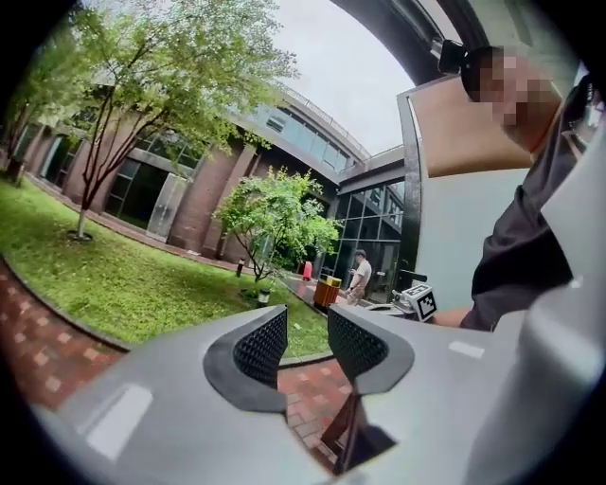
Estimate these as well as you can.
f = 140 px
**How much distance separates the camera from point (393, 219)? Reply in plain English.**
4.87m, roughly.

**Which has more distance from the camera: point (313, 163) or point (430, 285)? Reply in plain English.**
It would be point (313, 163).

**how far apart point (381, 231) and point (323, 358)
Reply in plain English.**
~5.04m

